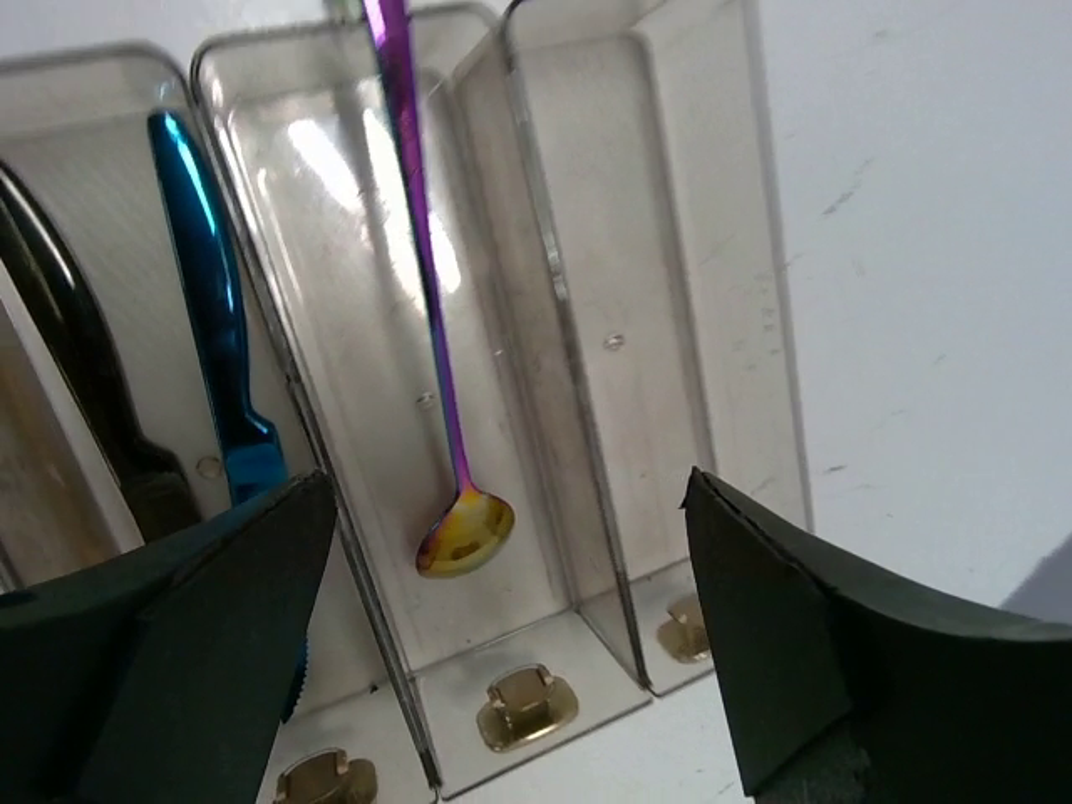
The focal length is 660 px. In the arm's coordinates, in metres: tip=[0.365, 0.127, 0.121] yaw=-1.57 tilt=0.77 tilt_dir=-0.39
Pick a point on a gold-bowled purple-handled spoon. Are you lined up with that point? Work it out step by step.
Gold-bowled purple-handled spoon: at (441, 367)
Where the gripper would land if it went straight down: (421, 404)
Gap right in the picture ~ 0.006 m
Gap up in the picture ~ 0.015 m
Picture right, in the arm's axes = (cos(yaw), sin(yaw)) = (cos(-1.57), sin(-1.57)) = (0.001, -1.000)
Picture up, in the arm's axes = (-sin(yaw), cos(yaw)) = (1.000, 0.001)
Move = gap right * picture right + gap up * picture up = 0.006 * (0.001, -1.000) + 0.015 * (1.000, 0.001) = (0.015, -0.006) m
Goal = tip + move = (0.365, 0.127) + (0.015, -0.006) = (0.380, 0.121) m
Distance to move = sqrt(0.015**2 + (-0.006)**2) = 0.016 m
Lined up (within 0.02 m)? 0.016 < 0.02, so yes
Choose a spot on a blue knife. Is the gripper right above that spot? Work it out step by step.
Blue knife: at (211, 283)
Where the gripper would land if it went straight down: (421, 404)
Gap right in the picture ~ -0.069 m
Gap up in the picture ~ 0.045 m
Picture right, in the arm's axes = (cos(yaw), sin(yaw)) = (cos(-1.57), sin(-1.57)) = (0.001, -1.000)
Picture up, in the arm's axes = (-sin(yaw), cos(yaw)) = (1.000, 0.001)
Move = gap right * picture right + gap up * picture up = -0.069 * (0.001, -1.000) + 0.045 * (1.000, 0.001) = (0.045, 0.069) m
Goal = tip + move = (0.365, 0.127) + (0.045, 0.069) = (0.410, 0.196) m
Distance to move = sqrt(0.045**2 + 0.069**2) = 0.082 m
Lined up (within 0.02 m)? 0.082 >= 0.02, so no
